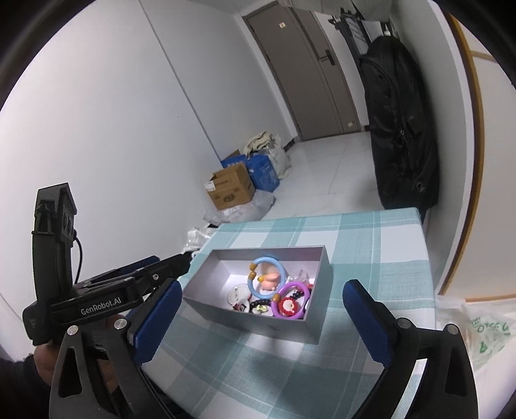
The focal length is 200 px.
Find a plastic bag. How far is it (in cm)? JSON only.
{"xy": [255, 210], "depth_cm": 125.2}
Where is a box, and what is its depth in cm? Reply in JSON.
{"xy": [224, 268], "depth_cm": 33.0}
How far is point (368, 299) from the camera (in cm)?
7.9
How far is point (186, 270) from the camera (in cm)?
16.5
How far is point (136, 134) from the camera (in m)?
0.911
